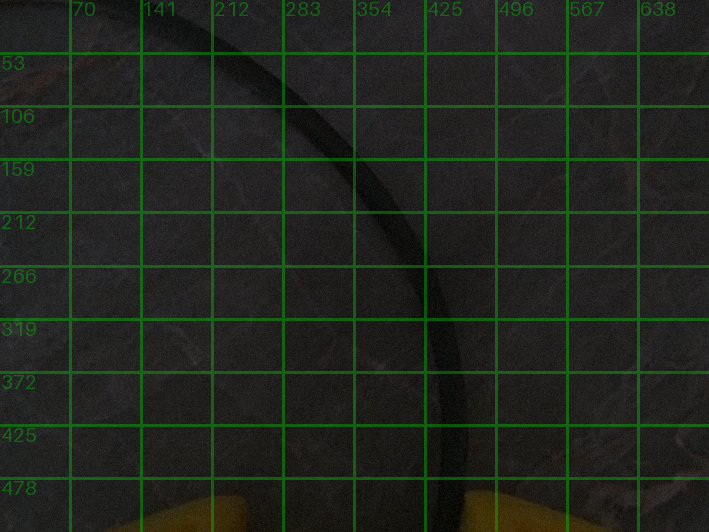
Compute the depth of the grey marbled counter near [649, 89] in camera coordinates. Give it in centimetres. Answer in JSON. {"result_cm": 9}
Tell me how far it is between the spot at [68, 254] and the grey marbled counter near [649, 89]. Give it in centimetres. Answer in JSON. {"result_cm": 8}
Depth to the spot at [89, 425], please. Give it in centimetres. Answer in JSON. {"result_cm": 10}
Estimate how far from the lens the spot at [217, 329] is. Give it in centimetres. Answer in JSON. {"result_cm": 10}
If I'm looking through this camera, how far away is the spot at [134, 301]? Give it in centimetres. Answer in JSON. {"result_cm": 10}
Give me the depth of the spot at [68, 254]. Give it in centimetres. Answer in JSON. {"result_cm": 10}
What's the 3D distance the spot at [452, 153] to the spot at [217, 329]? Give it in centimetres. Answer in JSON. {"result_cm": 4}
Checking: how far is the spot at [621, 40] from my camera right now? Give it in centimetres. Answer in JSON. {"result_cm": 9}
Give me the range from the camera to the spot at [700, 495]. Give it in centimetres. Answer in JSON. {"result_cm": 9}
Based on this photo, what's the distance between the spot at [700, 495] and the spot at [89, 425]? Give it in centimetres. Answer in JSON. {"result_cm": 8}
